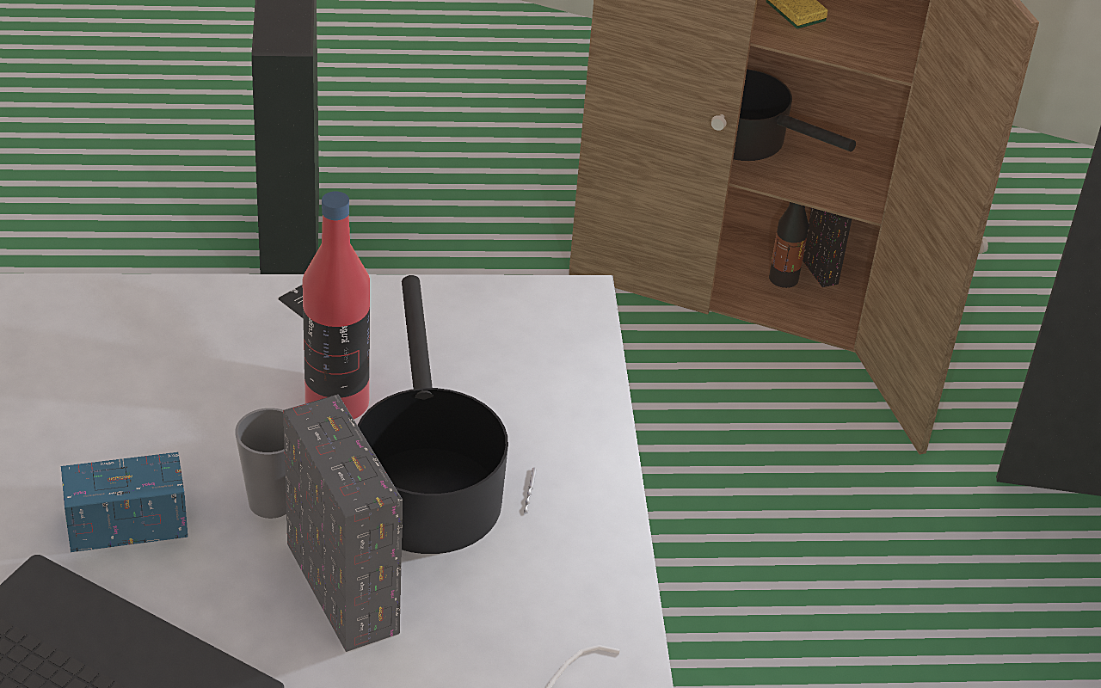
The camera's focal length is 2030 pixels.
* **object length the cup (cm):** 12
* **the bottle distance to camera (cm):** 227
* **the box @ (124, 501) est. width (cm):** 13
* **distance between the drill bit @ (530, 489) and the cup @ (263, 461) (cm):** 32
